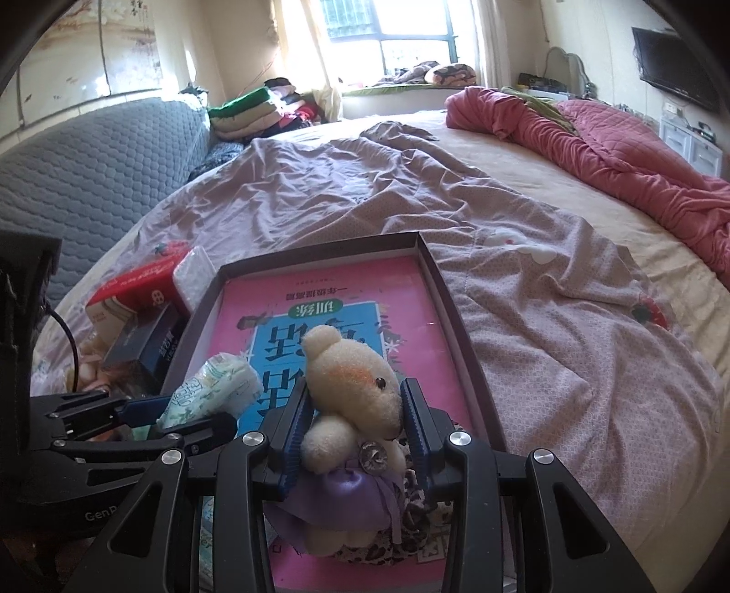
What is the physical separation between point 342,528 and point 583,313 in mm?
256

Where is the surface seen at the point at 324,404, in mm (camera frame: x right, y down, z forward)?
(-14, 36, 105)

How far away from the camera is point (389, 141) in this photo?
0.612 metres

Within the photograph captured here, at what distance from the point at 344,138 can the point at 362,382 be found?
33.33 inches

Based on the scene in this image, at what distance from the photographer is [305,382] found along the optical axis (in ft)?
0.360

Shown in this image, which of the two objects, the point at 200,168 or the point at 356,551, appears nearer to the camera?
the point at 356,551

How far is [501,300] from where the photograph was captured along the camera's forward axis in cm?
21.4

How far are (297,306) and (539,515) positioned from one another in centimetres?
24.8

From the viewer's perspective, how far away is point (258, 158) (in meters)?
0.623

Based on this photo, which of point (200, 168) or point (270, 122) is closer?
point (200, 168)

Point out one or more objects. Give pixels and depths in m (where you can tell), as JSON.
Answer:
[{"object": "pink quilt", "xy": [615, 151]}, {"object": "cream plush bear", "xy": [351, 378], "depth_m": 0.104}, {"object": "wrinkled mauve sheet", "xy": [456, 205], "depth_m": 0.380}]

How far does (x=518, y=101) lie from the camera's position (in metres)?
0.619

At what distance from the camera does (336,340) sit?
0.117 metres

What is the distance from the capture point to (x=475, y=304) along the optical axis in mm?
229

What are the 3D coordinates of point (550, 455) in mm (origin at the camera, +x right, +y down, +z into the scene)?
(58, 44, 63)

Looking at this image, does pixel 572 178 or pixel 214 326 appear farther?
pixel 572 178

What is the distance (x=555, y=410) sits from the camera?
0.460 ft

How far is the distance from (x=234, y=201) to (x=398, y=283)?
0.466 m
